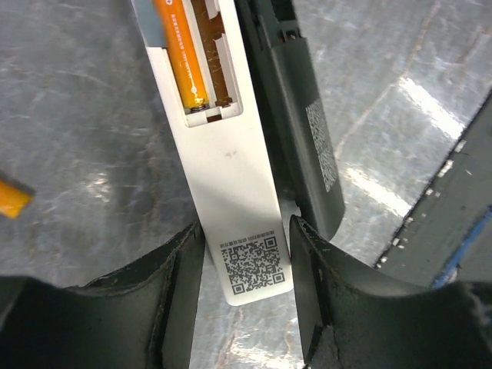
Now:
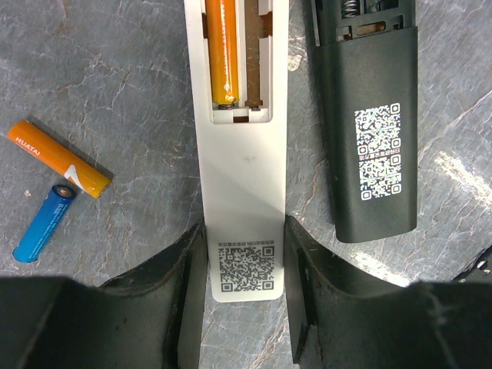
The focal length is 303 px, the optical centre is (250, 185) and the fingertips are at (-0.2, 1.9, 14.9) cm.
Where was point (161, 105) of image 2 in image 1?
[89, 112]
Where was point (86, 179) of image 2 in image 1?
[1, 197]
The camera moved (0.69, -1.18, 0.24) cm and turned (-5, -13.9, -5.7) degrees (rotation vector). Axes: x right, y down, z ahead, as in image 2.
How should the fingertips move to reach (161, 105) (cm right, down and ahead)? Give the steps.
Match in image 1: (89, 112)
Lens distortion: small
Corrected for the turn = (89, 112) rotated by (5, 13.9, 5.7) degrees = (180, 80)
Disparity in y = 80 - 105 = -25 px
Pixels from centre = 80 - 185 = -105 px
Depth = (focal length · move down - pixels from centre · move ahead) / disparity = (303 · (-1.18) - (-105) · 0.24) / (-25) = (-357.54 - (-25.2)) / (-25) = -332.34 / (-25) = 13.3 cm
Right of the camera = (x - centre x) · depth / focal length = (161 - 250) · 13.3 / 303 = -3.9 cm
Down from the camera = (y - centre y) · depth / focal length = (105 - 185) · 13.3 / 303 = -3.5 cm
From the fingertips = (right, down, depth) - fingertips = (-3.9, -3.5, 13.3) - (-0.2, 1.9, 14.9) = (-3.7, -5.4, -1.6) cm
Would closing now pinch that exact spot? no
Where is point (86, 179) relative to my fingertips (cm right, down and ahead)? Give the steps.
Match in image 1: (1, 197)
Lens distortion: small
Corrected for the turn = (1, 197) rotated by (5, 13.9, 5.7) degrees = (106, 153)
Disparity in y = 153 - 179 = -26 px
Pixels from centre = 153 - 185 = -32 px
Depth = (focal length · move down - pixels from centre · move ahead) / disparity = (303 · (-1.18) - (-32) · 0.24) / (-26) = (-357.54 - (-7.68)) / (-26) = -349.86 / (-26) = 13.5 cm
Right of the camera = (x - centre x) · depth / focal length = (86 - 250) · 13.5 / 303 = -7.3 cm
Down from the camera = (y - centre y) · depth / focal length = (179 - 185) · 13.5 / 303 = -0.3 cm
From the fingertips = (right, down, depth) - fingertips = (-7.3, -0.3, 13.5) - (-0.2, 1.9, 14.9) = (-7.1, -2.2, -1.4) cm
Would closing now pinch that exact spot? no
